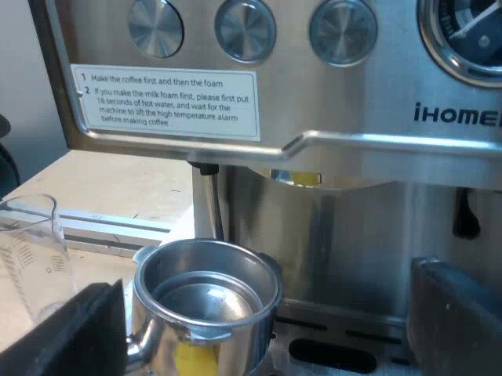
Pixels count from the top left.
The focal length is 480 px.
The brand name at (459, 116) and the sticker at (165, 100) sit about 10 cm from each other.
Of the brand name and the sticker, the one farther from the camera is the sticker.
